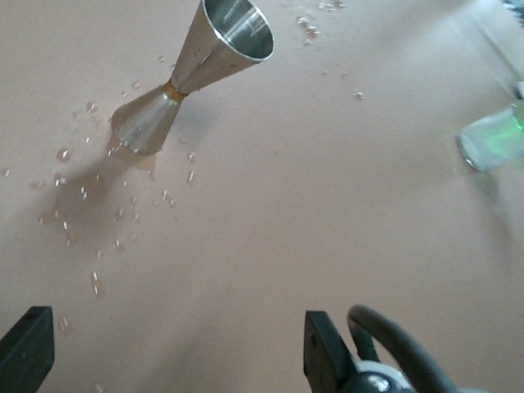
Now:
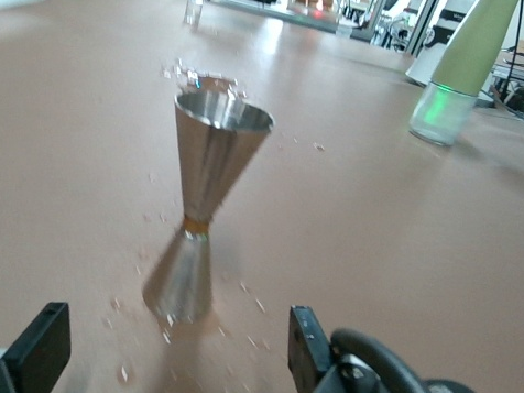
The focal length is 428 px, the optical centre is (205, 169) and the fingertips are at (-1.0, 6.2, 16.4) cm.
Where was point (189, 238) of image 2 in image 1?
[164, 98]
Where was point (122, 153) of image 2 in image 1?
out of view
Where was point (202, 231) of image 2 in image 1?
[176, 99]
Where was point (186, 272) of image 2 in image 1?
[149, 119]
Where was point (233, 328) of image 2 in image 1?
[159, 177]
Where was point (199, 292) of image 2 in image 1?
[150, 138]
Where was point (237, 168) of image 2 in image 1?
[218, 74]
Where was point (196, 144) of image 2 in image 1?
[198, 37]
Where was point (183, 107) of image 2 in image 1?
[204, 3]
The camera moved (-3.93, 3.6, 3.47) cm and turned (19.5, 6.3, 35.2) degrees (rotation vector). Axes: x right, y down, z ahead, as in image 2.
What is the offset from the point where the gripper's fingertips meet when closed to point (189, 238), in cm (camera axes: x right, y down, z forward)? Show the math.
Match in image 1: (164, 98)
Lens distortion: small
Without the rotation = (164, 98) rotated by (-19.5, -6.3, -35.2) degrees = (127, 289)
Disparity in x = 127 - 189 = -62 px
Pixels from centre = 127 - 205 = -78 px
Depth = (focal length · move right - pixels from centre · move ahead) / disparity = (428 · (-3.93) - (-78) · 3.47) / (-62) = (-1682.04 - (-270.66)) / (-62) = -1411.38 / (-62) = 22.8 cm
Right of the camera = (x - centre x) · depth / focal length = (189 - 205) · 22.8 / 428 = -0.9 cm
Down from the camera = (y - centre y) · depth / focal length = (238 - 169) · 22.8 / 428 = 3.7 cm
From the fingertips = (right, down, depth) - fingertips = (-0.9, 3.7, 22.8) - (-1.0, 6.2, 16.4) = (0.1, -2.5, 6.4) cm
Between the fingers? no
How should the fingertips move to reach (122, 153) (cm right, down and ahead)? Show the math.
Match in image 1: out of view, so can't triangulate
Estimated depth ≈ 39.2 cm
Right of the camera = (x - centre x) · depth / focal length = (122 - 205) · 39.2 / 428 = -7.6 cm
Down from the camera = (y - centre y) · depth / focal length = (153 - 169) · 39.2 / 428 = -1.5 cm
From the fingertips = (right, down, depth) - fingertips = (-7.6, -1.5, 39.2) - (-1.0, 6.2, 16.4) = (-6.6, -7.7, 22.8) cm
Between the fingers? no
